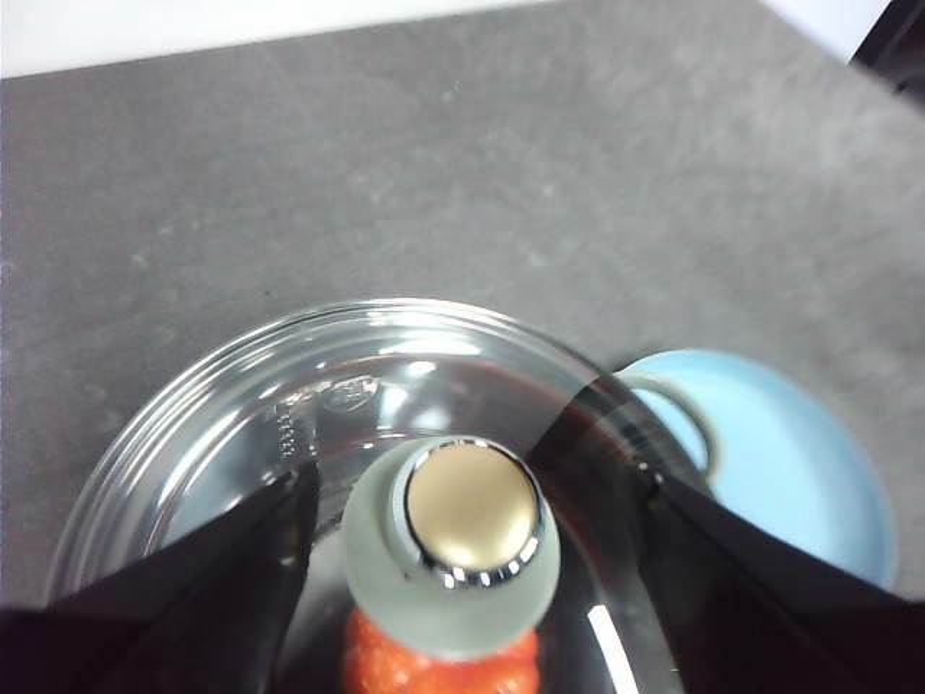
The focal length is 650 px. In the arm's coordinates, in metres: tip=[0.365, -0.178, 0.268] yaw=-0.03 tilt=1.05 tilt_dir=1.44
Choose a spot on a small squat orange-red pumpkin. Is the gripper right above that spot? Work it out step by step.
Small squat orange-red pumpkin: at (380, 665)
Spot straight below the gripper: (435, 591)
Gap right in the image ≈ -0.011 m
Gap up in the image ≈ -0.005 m
Image right, in the arm's axes = (cos(yaw), sin(yaw)) = (cos(-0.03), sin(-0.03)) = (1.000, -0.030)
Image up, in the arm's axes = (-sin(yaw), cos(yaw)) = (0.030, 1.000)
Move = gap right × image right + gap up × image up = -0.011 × (1.000, -0.030) + (-0.005) × (0.030, 1.000) = (-0.011, -0.005) m
Target = tip + move = (0.365, -0.178) + (-0.011, -0.005) = (0.354, -0.183) m
Distance to move = √((-0.011)² + (-0.005)²) = 0.012 m
Lined up (within 0.02 m)? 0.012 < 0.02, so yes
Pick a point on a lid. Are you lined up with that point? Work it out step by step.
Lid: at (489, 447)
Spot straight below the gripper: (435, 591)
Gap right in the image ≈ 0.015 m
Gap up in the image ≈ 0.041 m
Image right, in the arm's axes = (cos(yaw), sin(yaw)) = (cos(-0.03), sin(-0.03)) = (1.000, -0.030)
Image up, in the arm's axes = (-sin(yaw), cos(yaw)) = (0.030, 1.000)
Move = gap right × image right + gap up × image up = 0.015 × (1.000, -0.030) + 0.041 × (0.030, 1.000) = (0.016, 0.041) m
Target = tip + move = (0.365, -0.178) + (0.016, 0.041) = (0.381, -0.137) m
Distance to move = √(0.016² + 0.041²) = 0.044 m
Lined up (within 0.02 m)? 0.044 ≥ 0.02, so no
